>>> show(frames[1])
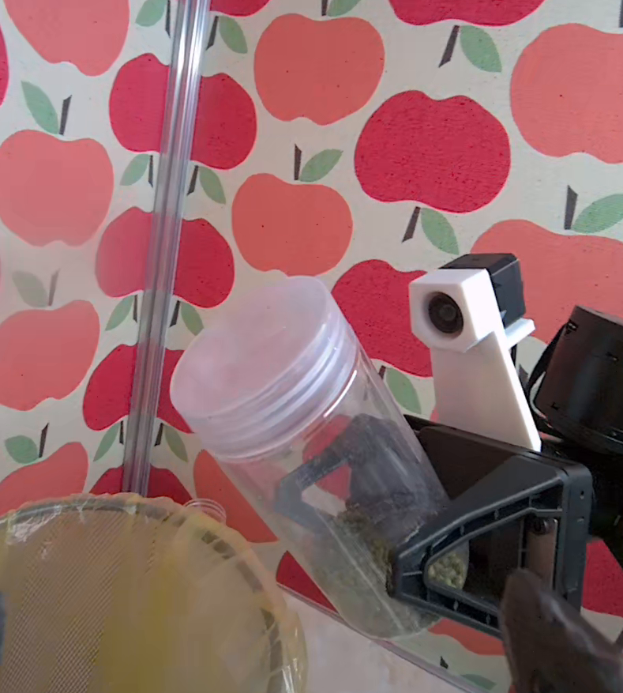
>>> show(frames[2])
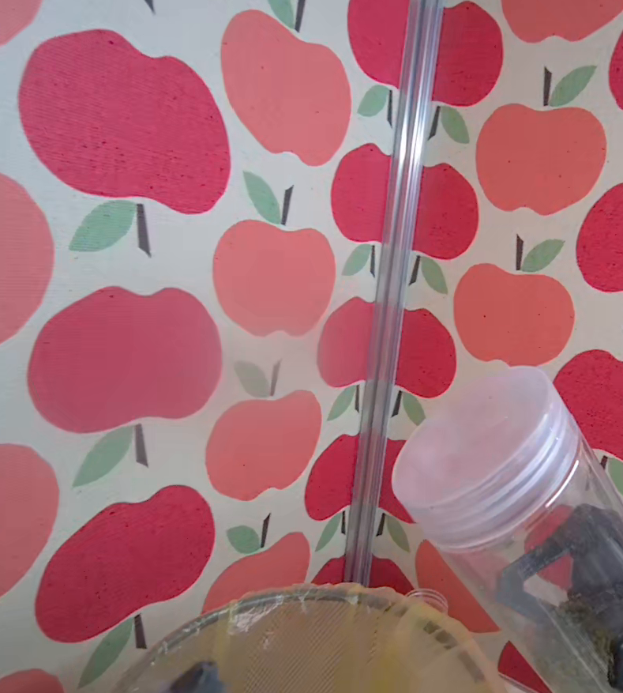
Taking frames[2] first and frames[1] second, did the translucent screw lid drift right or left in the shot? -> Left.
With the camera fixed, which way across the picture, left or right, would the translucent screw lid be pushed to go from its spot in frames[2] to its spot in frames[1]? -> Left.
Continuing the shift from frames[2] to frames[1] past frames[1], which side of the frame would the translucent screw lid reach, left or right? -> Left.
